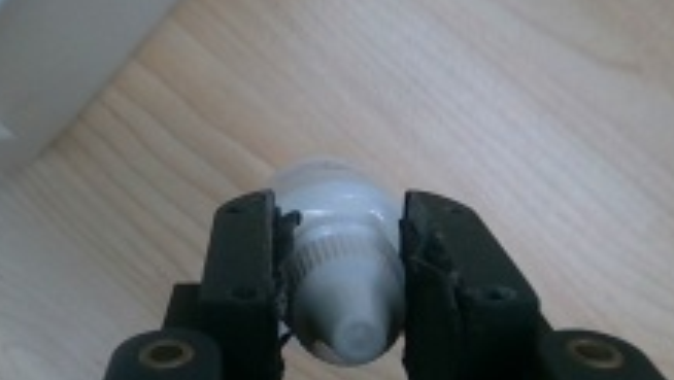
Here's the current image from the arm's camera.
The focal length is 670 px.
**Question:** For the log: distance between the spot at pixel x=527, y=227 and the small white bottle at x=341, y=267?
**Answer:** About 6.3 in

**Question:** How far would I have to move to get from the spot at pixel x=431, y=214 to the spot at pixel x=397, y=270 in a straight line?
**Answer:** About 0.4 in

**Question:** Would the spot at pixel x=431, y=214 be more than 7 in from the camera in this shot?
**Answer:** No

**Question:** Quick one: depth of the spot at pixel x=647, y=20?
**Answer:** About 9.5 in

